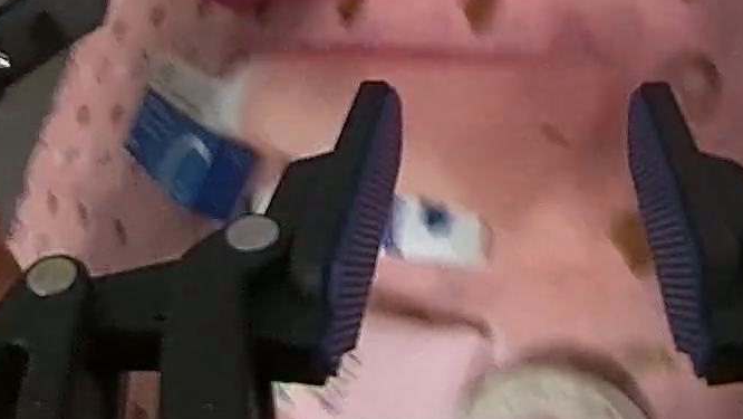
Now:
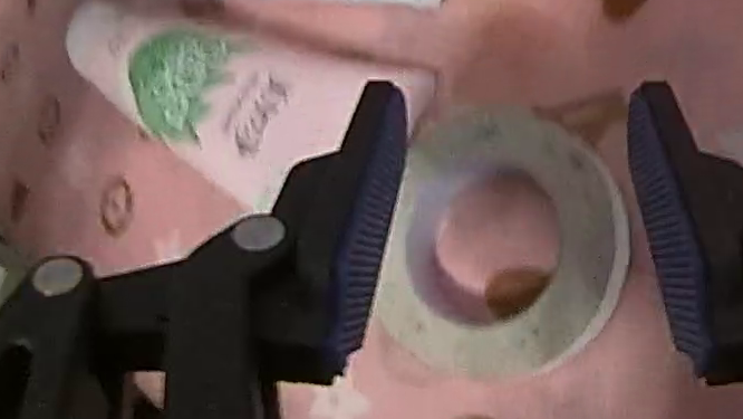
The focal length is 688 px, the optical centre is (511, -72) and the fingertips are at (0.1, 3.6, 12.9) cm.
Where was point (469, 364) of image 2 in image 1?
out of view
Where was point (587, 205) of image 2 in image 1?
out of view
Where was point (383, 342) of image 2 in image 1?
out of view
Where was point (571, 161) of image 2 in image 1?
[612, 415]
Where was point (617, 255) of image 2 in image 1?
out of view
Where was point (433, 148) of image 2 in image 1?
[492, 399]
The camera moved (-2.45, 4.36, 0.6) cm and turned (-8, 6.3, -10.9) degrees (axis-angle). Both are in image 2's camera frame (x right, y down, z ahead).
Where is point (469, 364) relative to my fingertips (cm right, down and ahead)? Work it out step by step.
Match in image 1: out of view, so can't triangulate
Depth ~ 11.8 cm
Right of the camera ~ -0.9 cm
Down from the camera ~ 8.8 cm
From the fingertips = (right, down, depth) - fingertips = (-0.9, 8.8, 11.8) - (0.1, 3.6, 12.9) = (-1.0, 5.2, -1.1) cm
Would the fingertips close on that exact spot? no
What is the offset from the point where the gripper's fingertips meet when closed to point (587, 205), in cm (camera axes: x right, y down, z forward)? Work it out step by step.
Match in image 1: out of view, so can't triangulate
Depth ~ 12.7 cm
Right of the camera ~ 1.5 cm
Down from the camera ~ 5.4 cm
From the fingertips = (right, down, depth) - fingertips = (1.5, 5.4, 12.7) - (0.1, 3.6, 12.9) = (1.4, 1.8, -0.2) cm
Would the fingertips close on that exact spot? maybe
